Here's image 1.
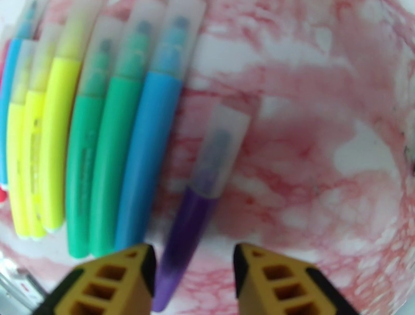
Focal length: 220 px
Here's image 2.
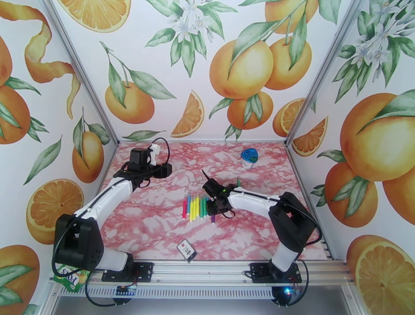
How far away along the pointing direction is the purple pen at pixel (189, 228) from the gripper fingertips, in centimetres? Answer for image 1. 0.9 cm
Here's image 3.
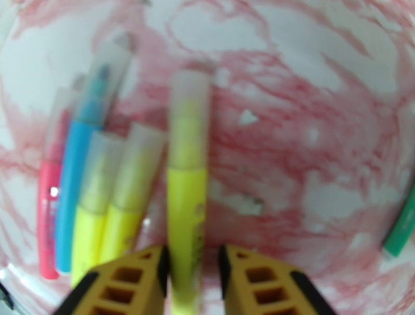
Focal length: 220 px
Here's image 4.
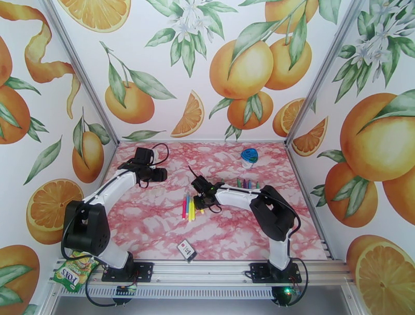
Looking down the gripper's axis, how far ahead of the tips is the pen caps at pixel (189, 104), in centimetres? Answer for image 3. 1.8 cm
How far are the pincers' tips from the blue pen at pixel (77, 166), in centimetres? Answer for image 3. 6.9 cm
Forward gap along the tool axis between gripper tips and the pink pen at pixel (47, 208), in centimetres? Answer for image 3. 0.9 cm
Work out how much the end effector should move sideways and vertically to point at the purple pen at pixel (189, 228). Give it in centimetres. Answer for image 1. left: 0.5 cm / up: 1.1 cm
